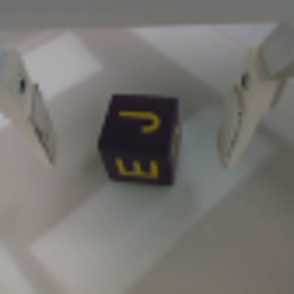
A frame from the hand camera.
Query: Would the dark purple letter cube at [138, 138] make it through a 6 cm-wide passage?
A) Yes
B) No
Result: A
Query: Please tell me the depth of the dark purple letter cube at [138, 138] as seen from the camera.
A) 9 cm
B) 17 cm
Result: B
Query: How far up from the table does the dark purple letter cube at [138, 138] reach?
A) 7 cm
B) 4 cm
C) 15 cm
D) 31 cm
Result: B
